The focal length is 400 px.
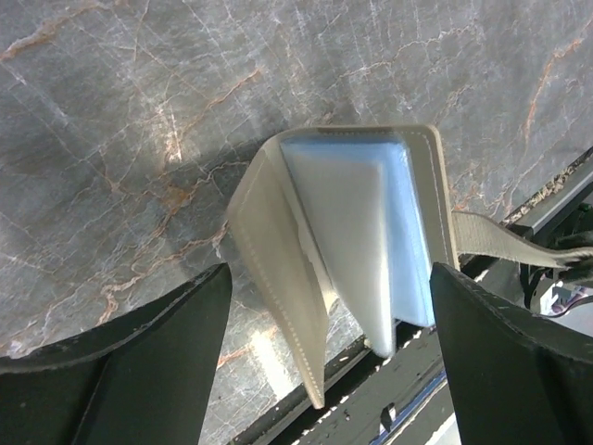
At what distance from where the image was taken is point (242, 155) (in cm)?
18.7

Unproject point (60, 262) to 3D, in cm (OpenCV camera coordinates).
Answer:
(-8.7, 1.5, 15.7)

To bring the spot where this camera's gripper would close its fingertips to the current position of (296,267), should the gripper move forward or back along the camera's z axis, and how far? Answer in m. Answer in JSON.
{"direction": "forward", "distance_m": 0.027}

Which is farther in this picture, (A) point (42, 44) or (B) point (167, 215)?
(B) point (167, 215)

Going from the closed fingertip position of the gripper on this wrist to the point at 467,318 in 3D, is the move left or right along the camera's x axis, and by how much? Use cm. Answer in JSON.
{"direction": "right", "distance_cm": 3.4}

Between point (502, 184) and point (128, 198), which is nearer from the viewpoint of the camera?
point (128, 198)

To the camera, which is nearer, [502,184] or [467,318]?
[467,318]

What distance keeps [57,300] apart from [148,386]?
3.73 inches

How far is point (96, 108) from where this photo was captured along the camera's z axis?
0.153 meters

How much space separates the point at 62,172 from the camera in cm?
15.1

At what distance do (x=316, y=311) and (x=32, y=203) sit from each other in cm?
11.8

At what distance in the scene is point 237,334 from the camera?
0.207 metres

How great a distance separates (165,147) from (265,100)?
0.050 meters

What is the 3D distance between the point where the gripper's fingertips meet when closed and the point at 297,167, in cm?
5.1

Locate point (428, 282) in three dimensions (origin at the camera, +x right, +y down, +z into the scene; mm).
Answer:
(56, 25, 165)

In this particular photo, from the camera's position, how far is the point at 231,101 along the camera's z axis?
0.587 ft

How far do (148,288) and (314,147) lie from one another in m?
0.093

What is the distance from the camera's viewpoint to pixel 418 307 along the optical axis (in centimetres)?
17.1

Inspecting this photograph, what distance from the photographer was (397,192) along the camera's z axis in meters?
0.150

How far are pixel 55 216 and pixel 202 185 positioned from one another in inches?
2.18

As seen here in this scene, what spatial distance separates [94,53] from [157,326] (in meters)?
0.108

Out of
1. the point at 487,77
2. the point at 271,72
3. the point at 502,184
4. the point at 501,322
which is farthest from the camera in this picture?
the point at 502,184

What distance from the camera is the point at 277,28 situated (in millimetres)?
183

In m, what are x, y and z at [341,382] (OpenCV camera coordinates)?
(0.031, 0.108, 0.268)

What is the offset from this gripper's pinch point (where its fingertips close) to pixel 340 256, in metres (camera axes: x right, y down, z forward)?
(0.007, -0.004, 0.030)

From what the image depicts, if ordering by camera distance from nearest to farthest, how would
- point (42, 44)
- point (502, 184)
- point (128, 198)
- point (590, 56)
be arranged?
point (42, 44) → point (128, 198) → point (502, 184) → point (590, 56)

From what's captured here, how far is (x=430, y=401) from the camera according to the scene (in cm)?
32.0
